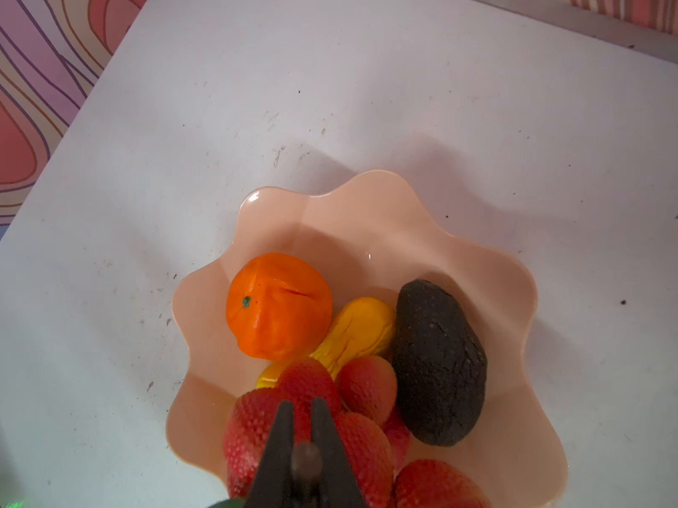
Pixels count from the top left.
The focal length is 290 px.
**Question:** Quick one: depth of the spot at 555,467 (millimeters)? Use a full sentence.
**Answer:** From the viewpoint of this photo, the spot at 555,467 is 158 millimeters away.

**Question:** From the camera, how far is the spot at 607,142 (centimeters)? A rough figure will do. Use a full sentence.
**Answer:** The spot at 607,142 has a depth from the camera of 24 centimeters.

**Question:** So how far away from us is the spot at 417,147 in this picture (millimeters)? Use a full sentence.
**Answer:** Relative to the camera, the spot at 417,147 sits at a depth of 264 millimeters.

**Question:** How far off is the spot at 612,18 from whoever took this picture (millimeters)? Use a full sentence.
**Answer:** Looking through the camera, the spot at 612,18 is about 264 millimeters away.

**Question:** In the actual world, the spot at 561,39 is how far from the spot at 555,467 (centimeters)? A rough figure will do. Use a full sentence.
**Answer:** In the real scene, the spot at 561,39 and the spot at 555,467 are separated by 29 centimeters, point to point.

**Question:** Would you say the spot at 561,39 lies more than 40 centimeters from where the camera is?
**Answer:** nope

